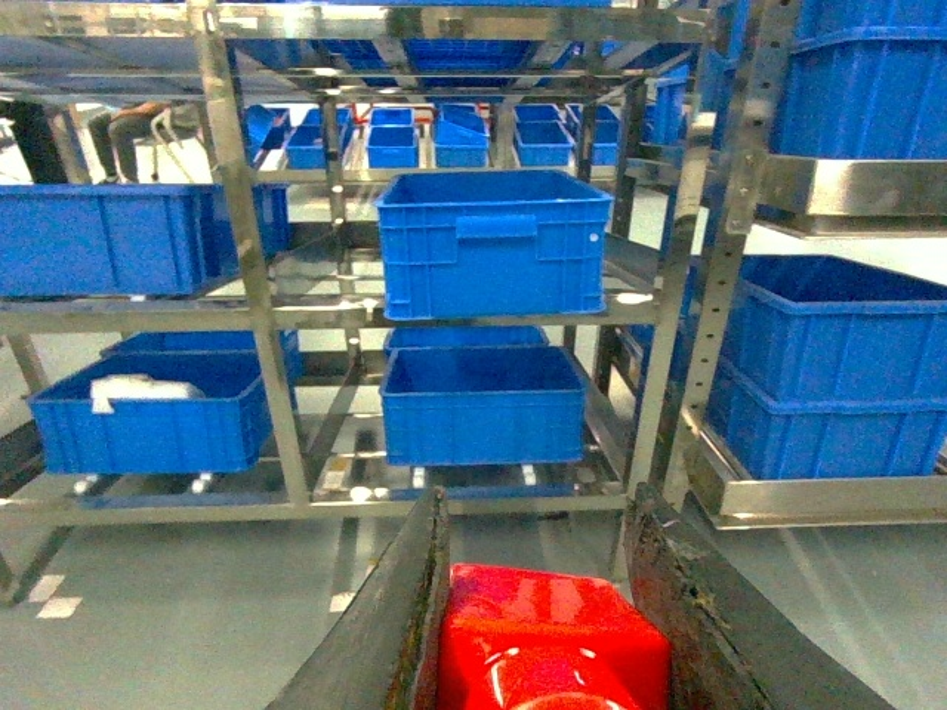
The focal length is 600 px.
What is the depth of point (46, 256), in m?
0.939
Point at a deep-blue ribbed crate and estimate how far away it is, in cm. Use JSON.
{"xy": [215, 435], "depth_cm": 118.8}
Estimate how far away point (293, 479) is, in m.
1.108
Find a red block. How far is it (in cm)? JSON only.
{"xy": [530, 639], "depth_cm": 7.8}
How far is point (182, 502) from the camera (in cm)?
114.3
